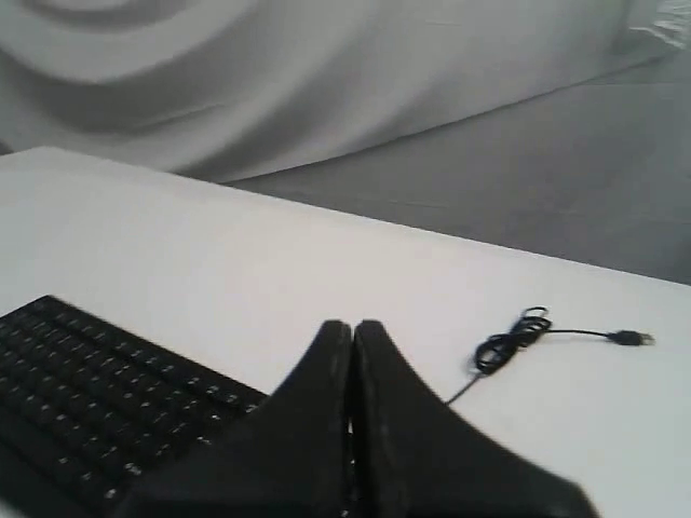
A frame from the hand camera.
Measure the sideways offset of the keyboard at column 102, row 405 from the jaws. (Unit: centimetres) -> Roughly 17.3 cm left for the keyboard at column 102, row 405.
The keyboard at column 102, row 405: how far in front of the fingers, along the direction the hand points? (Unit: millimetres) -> 221 mm more.
